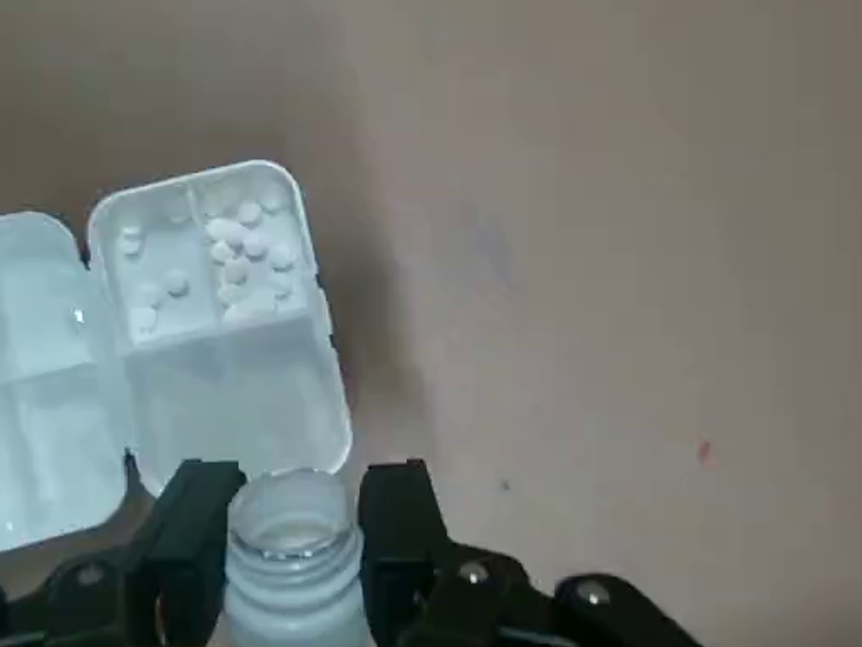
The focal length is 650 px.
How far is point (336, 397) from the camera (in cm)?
21.5
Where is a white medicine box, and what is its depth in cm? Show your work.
Pixel: (15, 365)
Endpoints: (26, 212), (100, 523)
Apparent size = √((100 - 26)² + (523 - 212)²) = 320 px
True size ≈ 10.8 cm
Depth = focal length · true size / apparent size = 650 · 10.8 / 320 = 21.9 cm
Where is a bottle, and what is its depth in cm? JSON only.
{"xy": [293, 599], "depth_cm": 11.4}
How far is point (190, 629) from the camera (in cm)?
11.1
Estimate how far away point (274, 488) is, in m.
0.13
